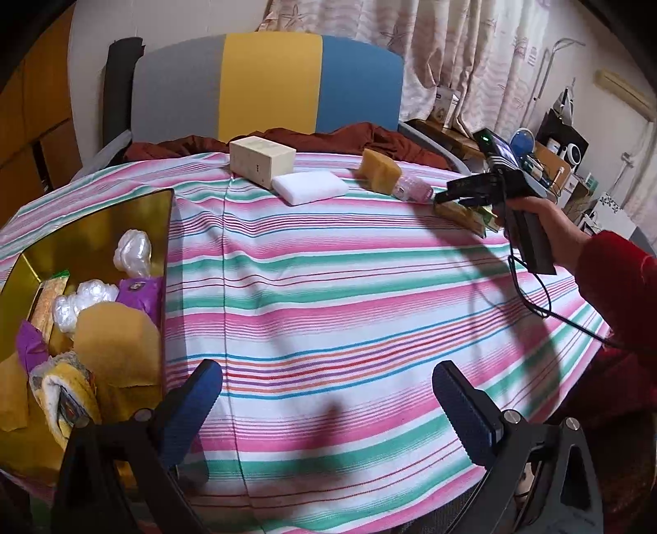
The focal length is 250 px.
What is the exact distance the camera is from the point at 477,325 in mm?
231

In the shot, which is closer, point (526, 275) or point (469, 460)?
point (469, 460)

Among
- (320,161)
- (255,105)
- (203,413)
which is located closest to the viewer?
(203,413)

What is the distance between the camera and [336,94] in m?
0.78

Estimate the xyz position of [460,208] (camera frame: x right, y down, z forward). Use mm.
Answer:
(230, -134, 373)

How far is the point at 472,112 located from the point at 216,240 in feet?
4.98

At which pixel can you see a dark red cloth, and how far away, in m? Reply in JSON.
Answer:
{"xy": [349, 138], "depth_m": 0.583}

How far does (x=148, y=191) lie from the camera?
0.974 ft

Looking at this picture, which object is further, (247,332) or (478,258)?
(478,258)

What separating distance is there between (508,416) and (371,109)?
112.7 centimetres

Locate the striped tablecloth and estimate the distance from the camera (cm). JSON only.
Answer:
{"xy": [329, 288], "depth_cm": 23.1}

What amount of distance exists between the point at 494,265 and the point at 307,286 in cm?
28.3

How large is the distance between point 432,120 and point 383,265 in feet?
4.22

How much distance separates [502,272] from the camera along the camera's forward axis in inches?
12.13

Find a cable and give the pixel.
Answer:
(576,325)

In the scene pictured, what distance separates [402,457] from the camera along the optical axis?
14.0cm

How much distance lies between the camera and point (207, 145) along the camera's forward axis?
453mm

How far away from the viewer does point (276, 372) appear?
0.17 meters

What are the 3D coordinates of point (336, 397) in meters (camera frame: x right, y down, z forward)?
(0.007, 0.078, 0.166)

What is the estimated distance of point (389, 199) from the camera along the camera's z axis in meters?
0.38

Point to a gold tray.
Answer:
(95, 222)
